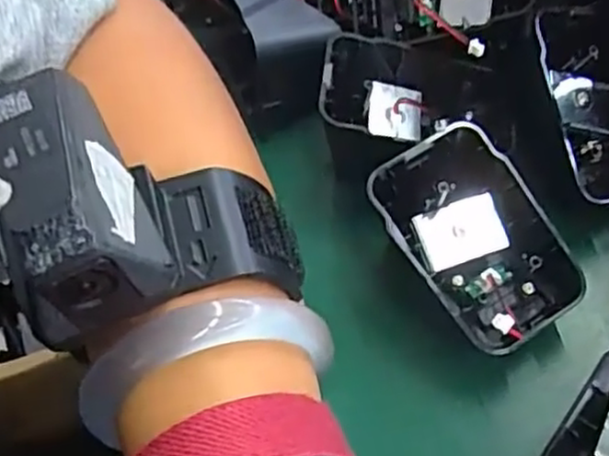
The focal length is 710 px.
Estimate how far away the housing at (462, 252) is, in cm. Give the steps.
Endpoints: (410, 148), (535, 336)
Physical span ≈ 7.4 cm
Span in the image = √((535 - 410)² + (336 - 148)²) = 226 px
Depth = focal length × physical span / span in the image = 710 × 7.4 / 226 = 23.2 cm
